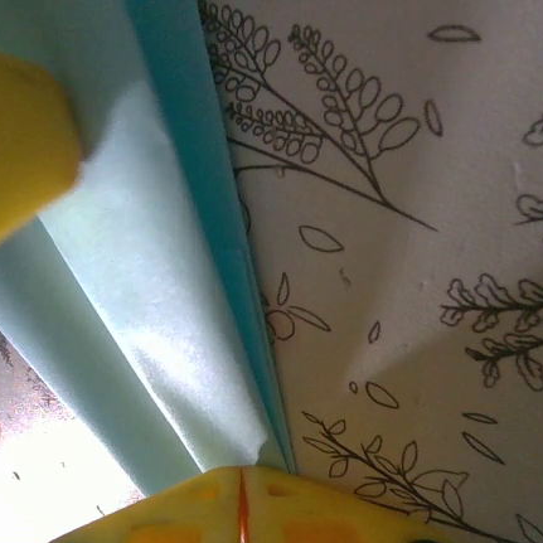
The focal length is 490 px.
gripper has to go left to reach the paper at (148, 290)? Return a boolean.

true

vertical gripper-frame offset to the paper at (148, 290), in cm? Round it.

up: 4

